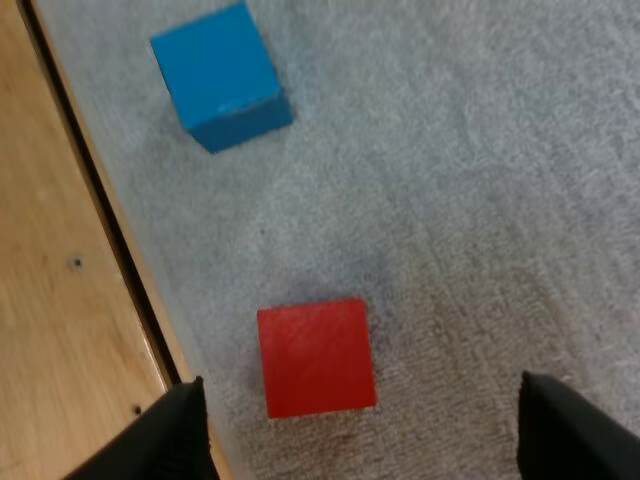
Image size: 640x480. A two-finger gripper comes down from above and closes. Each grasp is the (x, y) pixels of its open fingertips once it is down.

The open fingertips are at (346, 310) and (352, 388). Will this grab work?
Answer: No

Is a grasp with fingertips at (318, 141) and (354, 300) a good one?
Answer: No

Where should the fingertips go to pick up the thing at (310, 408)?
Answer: [[244, 361], [396, 342]]

